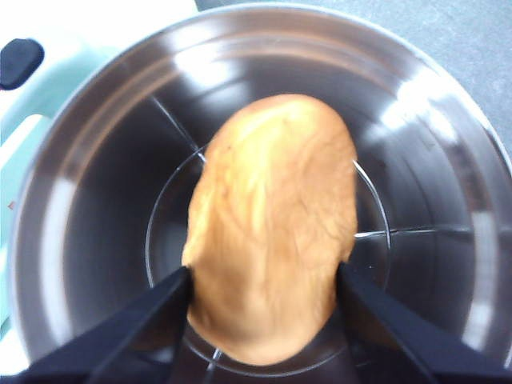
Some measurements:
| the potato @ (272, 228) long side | 83 mm |
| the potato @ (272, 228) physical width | 53 mm |
